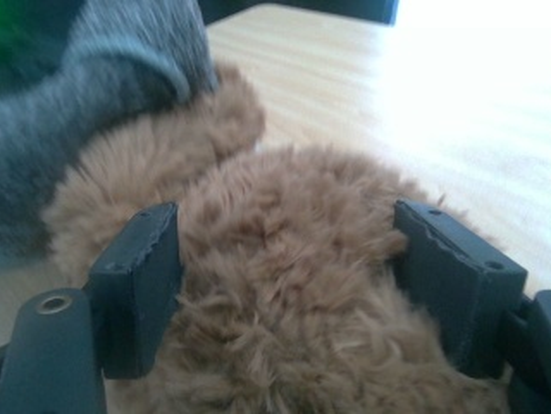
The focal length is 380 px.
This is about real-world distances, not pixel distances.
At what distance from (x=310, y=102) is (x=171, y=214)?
1.004 feet

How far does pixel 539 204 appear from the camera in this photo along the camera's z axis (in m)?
0.256

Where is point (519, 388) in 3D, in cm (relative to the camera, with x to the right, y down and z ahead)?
(4.2, 3.1, 6.6)

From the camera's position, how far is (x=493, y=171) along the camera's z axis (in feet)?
0.927

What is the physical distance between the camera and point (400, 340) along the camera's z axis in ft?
0.261

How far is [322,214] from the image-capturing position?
9.4 centimetres

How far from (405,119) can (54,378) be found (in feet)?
1.117

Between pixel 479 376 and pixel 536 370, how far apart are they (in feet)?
0.041

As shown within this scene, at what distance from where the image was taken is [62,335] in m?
0.055

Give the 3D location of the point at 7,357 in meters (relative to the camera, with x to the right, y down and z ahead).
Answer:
(-0.038, 0.021, 0.050)

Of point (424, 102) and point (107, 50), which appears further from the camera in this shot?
point (424, 102)

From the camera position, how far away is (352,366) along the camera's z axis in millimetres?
78

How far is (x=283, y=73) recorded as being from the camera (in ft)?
1.388

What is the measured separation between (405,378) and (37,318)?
69mm

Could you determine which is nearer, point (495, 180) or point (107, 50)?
point (107, 50)

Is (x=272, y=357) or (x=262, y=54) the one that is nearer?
(x=272, y=357)

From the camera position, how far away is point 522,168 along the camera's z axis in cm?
28.4
